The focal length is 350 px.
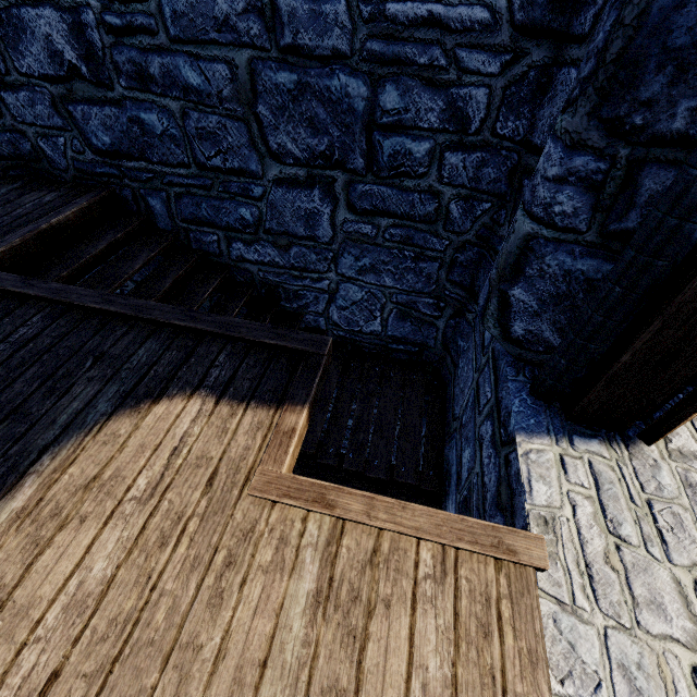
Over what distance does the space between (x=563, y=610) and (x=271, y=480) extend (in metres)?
1.49

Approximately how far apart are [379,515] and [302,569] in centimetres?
44

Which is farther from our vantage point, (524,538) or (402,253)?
(402,253)

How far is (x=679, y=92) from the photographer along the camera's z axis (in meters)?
1.44

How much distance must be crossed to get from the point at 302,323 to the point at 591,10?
406 cm

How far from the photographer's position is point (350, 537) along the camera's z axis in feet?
5.63

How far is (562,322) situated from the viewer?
90.9 inches

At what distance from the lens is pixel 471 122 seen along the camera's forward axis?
2994 millimetres

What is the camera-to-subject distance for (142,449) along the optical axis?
1967mm

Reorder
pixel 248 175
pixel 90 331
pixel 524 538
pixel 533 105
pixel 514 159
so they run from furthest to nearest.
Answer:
1. pixel 248 175
2. pixel 514 159
3. pixel 533 105
4. pixel 90 331
5. pixel 524 538

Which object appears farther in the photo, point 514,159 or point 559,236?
point 514,159

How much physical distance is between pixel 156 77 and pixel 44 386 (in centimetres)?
298

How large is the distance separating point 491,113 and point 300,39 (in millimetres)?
1696

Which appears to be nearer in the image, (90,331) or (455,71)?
(90,331)

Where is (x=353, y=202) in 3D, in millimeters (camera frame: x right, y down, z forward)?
(52, -1552, 3693)

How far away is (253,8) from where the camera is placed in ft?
9.13

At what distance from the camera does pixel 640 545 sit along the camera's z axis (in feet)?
5.88

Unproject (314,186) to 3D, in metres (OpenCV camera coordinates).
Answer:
(-0.36, -1.70, 3.67)

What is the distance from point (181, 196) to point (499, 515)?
448 centimetres

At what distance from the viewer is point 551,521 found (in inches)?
73.0

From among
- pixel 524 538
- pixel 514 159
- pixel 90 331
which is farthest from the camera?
pixel 514 159

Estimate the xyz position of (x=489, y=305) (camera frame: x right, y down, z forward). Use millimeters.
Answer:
(1007, -307, 2488)

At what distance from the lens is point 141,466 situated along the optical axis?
1.91 metres
